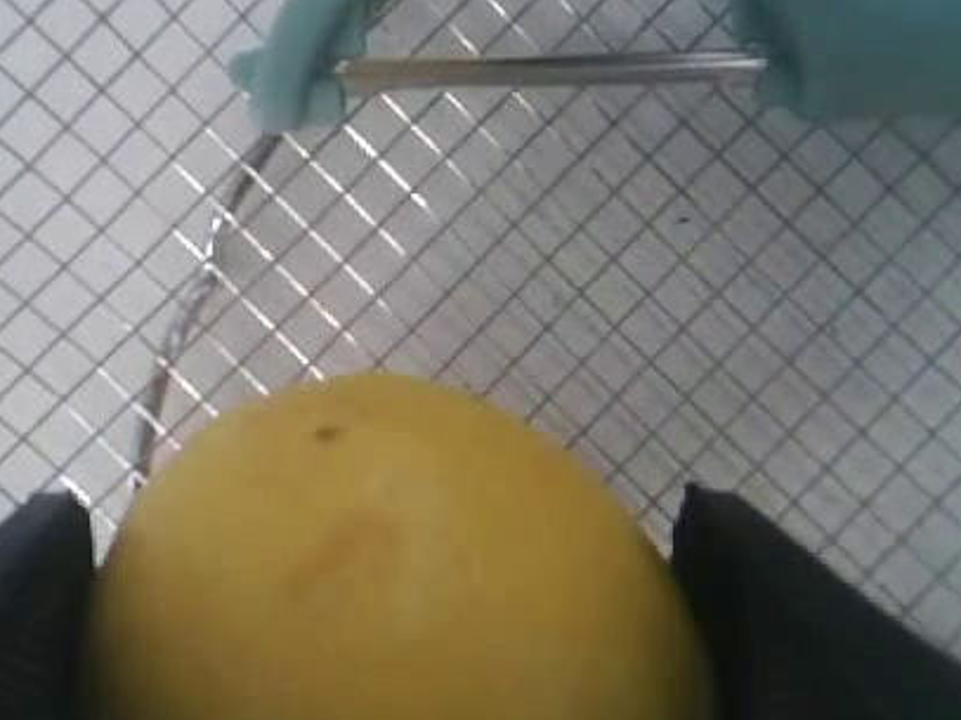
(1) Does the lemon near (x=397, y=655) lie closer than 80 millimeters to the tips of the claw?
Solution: Yep.
